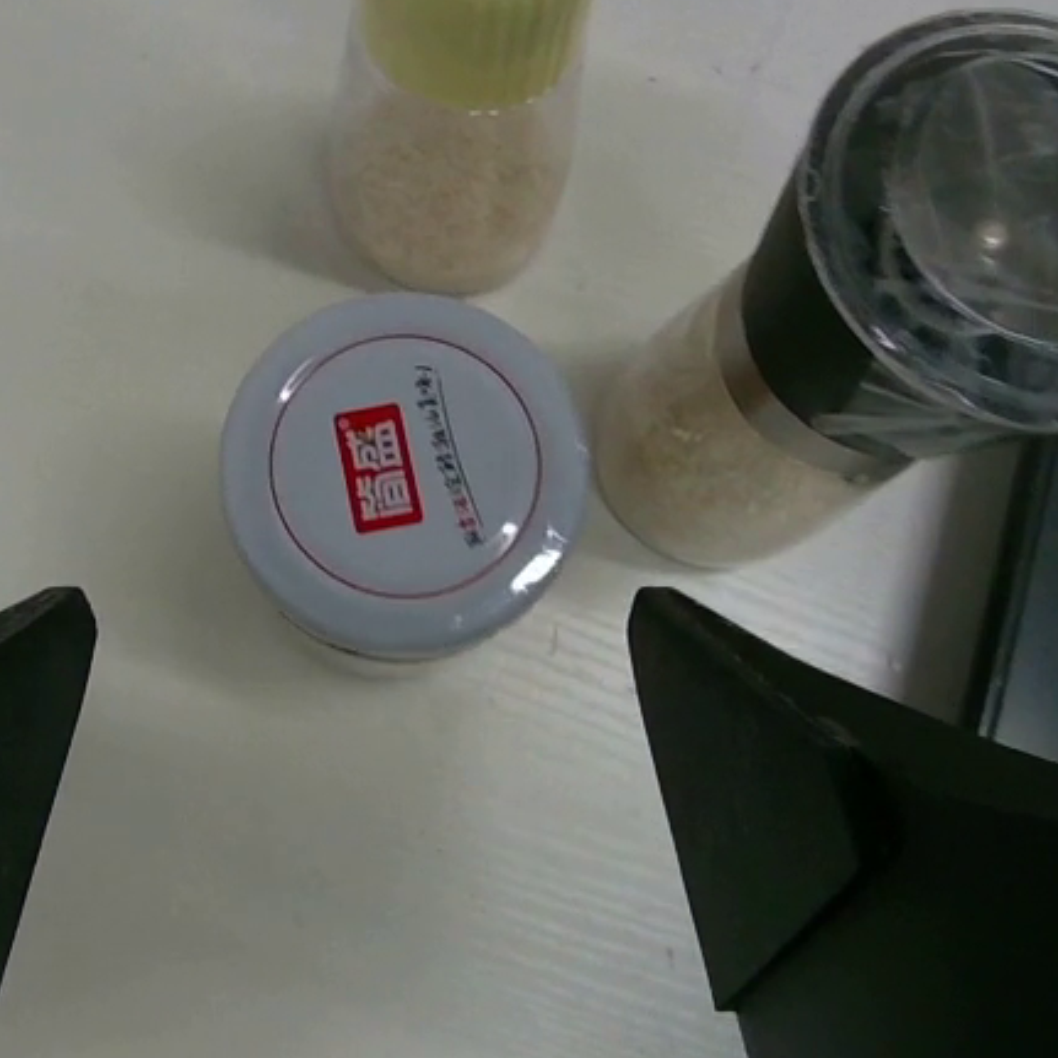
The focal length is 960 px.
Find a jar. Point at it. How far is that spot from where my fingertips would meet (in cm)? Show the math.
Where the fingertips would meet: pixel (356, 611), depth ≈ 14.9 cm
Jar: pixel (401, 443), depth ≈ 15.6 cm
Forward = object depth - fingertip depth = 15.6 - 14.9 = 0.7 cm
Right of the fingertips ≈ 0.7 cm
Down from the fingertips ≈ -2.7 cm
Straight-line distance = √(forward² + right² + down²) = √(0.7² + 0.7² + (-2.7)²) = 2.9 cm
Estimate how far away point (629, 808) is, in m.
0.24
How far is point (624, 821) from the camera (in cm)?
23.6
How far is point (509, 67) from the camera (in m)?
0.18
